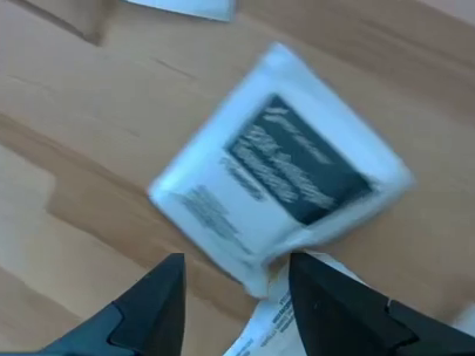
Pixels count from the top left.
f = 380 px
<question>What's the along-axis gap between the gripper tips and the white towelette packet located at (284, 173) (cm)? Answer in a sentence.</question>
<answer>Along the gripper's pointing direction, the white towelette packet located at (284, 173) lies ahead of the fingertips by 0.6 cm.</answer>
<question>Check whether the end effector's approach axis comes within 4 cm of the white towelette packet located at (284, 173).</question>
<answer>yes</answer>
